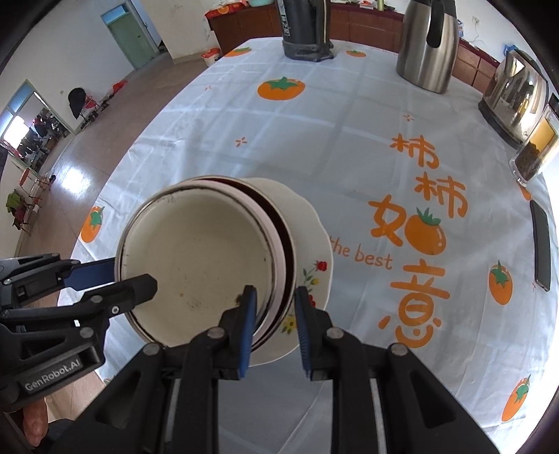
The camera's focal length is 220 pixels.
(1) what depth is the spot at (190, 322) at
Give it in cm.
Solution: 14.1cm.
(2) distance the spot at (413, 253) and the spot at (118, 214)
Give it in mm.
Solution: 434mm.
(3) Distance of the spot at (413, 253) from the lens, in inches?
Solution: 7.6in.
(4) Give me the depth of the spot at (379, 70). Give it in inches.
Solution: 12.6in.
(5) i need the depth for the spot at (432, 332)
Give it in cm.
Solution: 16.1cm.
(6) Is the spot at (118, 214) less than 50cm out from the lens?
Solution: Yes.
